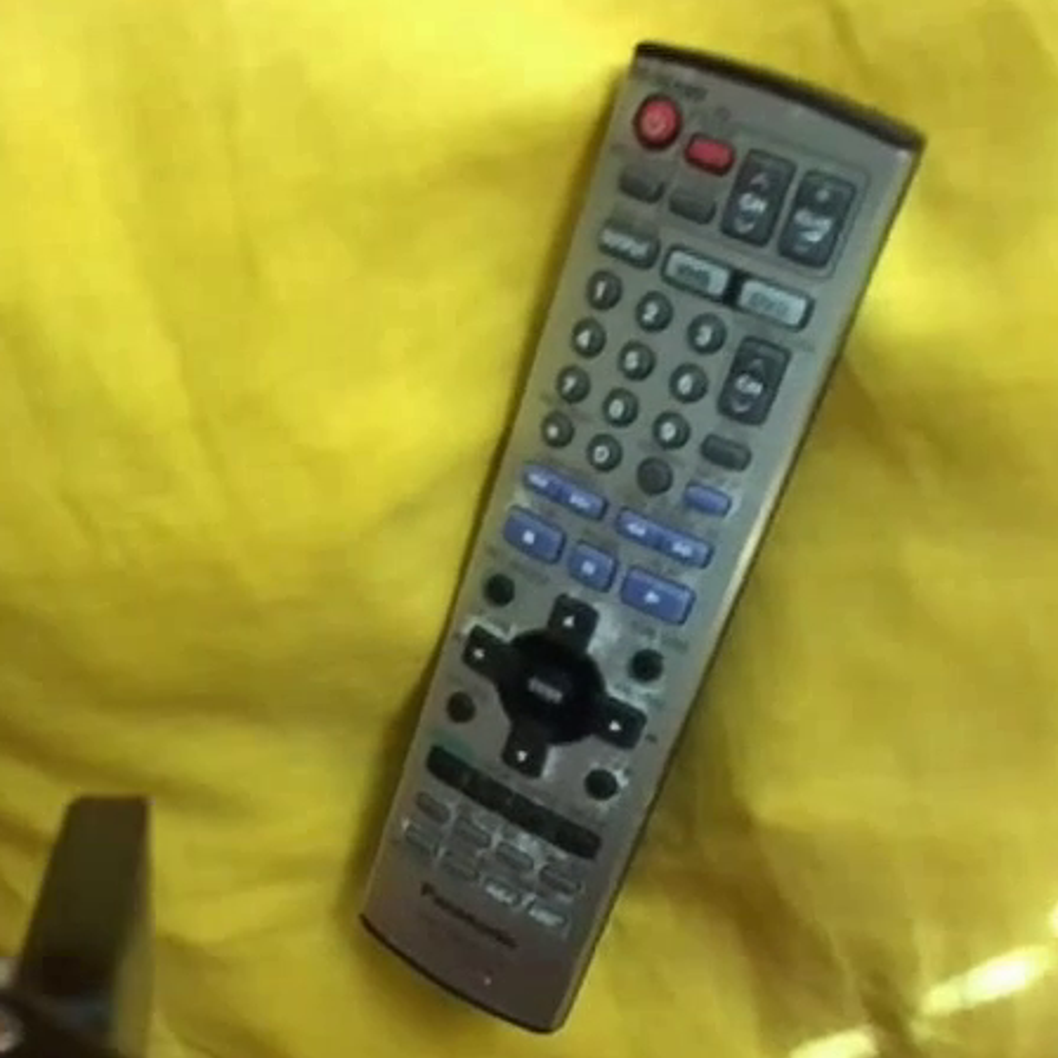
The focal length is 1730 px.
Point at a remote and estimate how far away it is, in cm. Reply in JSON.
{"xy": [747, 185], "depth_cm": 28.7}
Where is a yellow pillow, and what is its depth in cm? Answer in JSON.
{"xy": [53, 133], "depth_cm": 29.3}
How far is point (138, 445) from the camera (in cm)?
31.2
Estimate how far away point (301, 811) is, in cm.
38.2
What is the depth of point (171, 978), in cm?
41.4
